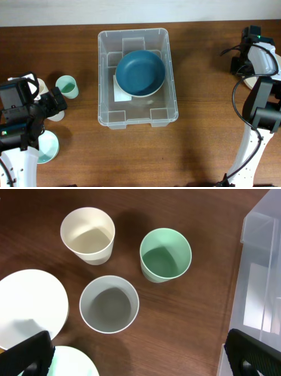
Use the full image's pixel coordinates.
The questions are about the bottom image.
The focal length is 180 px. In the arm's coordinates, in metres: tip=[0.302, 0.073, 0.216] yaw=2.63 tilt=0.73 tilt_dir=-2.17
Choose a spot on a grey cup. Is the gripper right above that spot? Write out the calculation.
Grey cup: pixel (109, 304)
Spot straight below the gripper: (131, 330)
Offset right in the picture ≈ -0.039 m
Offset up in the picture ≈ 0.045 m
Picture right, in the arm's axes = (cos(yaw), sin(yaw)) = (cos(2.63), sin(2.63)) = (-0.872, 0.490)
Picture up, in the arm's axes = (-sin(yaw), cos(yaw)) = (-0.490, -0.872)
Move = offset right × picture right + offset up × picture up = -0.039 × (-0.872, 0.490) + 0.045 × (-0.490, -0.872) = (0.012, -0.058) m
New position = tip + move = (0.302, 0.073) + (0.012, -0.058) = (0.314, 0.015) m
Length of the move = √(0.012² + (-0.058)²) = 0.059 m
Lined up (within 0.02 m)? 0.059 ≥ 0.02, so no
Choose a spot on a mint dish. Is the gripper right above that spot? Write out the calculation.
Mint dish: pixel (73, 365)
Spot straight below the gripper: (131, 330)
Offset right in the picture ≈ -0.092 m
Offset up in the picture ≈ -0.055 m
Picture right, in the arm's axes = (cos(yaw), sin(yaw)) = (cos(2.63), sin(2.63)) = (-0.872, 0.490)
Picture up, in the arm's axes = (-sin(yaw), cos(yaw)) = (-0.490, -0.872)
Move = offset right × picture right + offset up × picture up = -0.092 × (-0.872, 0.490) + (-0.055) × (-0.490, -0.872) = (0.107, 0.003) m
New position = tip + move = (0.302, 0.073) + (0.107, 0.003) = (0.409, 0.076) m
Length of the move = √(0.107² + 0.003²) = 0.107 m
Lined up (within 0.02 m)? 0.107 ≥ 0.02, so no
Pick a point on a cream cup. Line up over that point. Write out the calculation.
Cream cup: pixel (87, 235)
Spot straight below the gripper: (131, 330)
Offset right in the picture ≈ -0.081 m
Offset up in the picture ≈ 0.163 m
Picture right, in the arm's axes = (cos(yaw), sin(yaw)) = (cos(2.63), sin(2.63)) = (-0.872, 0.490)
Picture up, in the arm's axes = (-sin(yaw), cos(yaw)) = (-0.490, -0.872)
Move = offset right × picture right + offset up × picture up = -0.081 × (-0.872, 0.490) + 0.163 × (-0.490, -0.872) = (-0.009, -0.182) m
New position = tip + move = (0.302, 0.073) + (-0.009, -0.182) = (0.293, -0.109) m
Length of the move = √((-0.009)² + (-0.182)²) = 0.182 m
Lined up before moving (within 0.02 m)? 0.182 ≥ 0.02, so no
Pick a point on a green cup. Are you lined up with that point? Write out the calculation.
Green cup: pixel (165, 254)
Spot straight below the gripper: (131, 330)
Offset right in the picture ≈ 0.062 m
Offset up in the picture ≈ 0.137 m
Picture right, in the arm's axes = (cos(yaw), sin(yaw)) = (cos(2.63), sin(2.63)) = (-0.872, 0.490)
Picture up, in the arm's axes = (-sin(yaw), cos(yaw)) = (-0.490, -0.872)
Move = offset right × picture right + offset up × picture up = 0.062 × (-0.872, 0.490) + 0.137 × (-0.490, -0.872) = (-0.121, -0.089) m
New position = tip + move = (0.302, 0.073) + (-0.121, -0.089) = (0.181, -0.016) m
Length of the move = √((-0.121)² + (-0.089)²) = 0.150 m
Lined up (within 0.02 m)? 0.150 ≥ 0.02, so no
